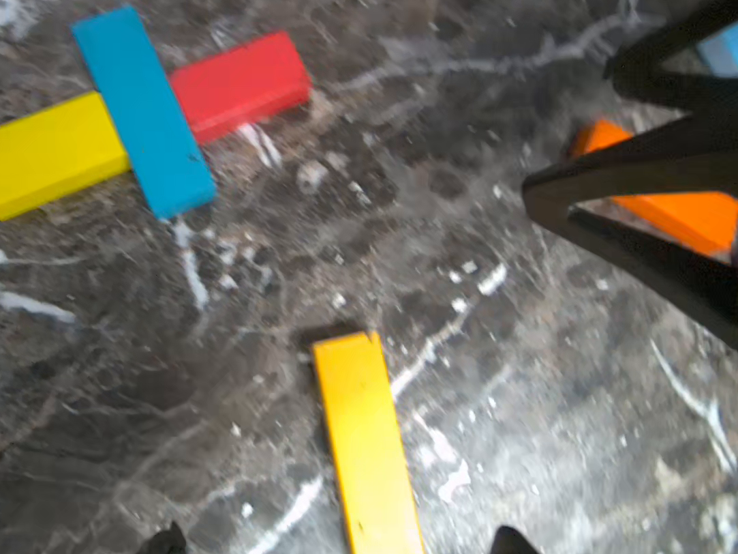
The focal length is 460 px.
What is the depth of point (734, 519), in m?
0.23
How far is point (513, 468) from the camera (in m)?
0.21
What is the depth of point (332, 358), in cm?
19.6
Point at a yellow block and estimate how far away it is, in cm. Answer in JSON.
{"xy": [386, 543], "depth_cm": 18.7}
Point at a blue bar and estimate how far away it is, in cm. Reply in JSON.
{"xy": [177, 185], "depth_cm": 20.0}
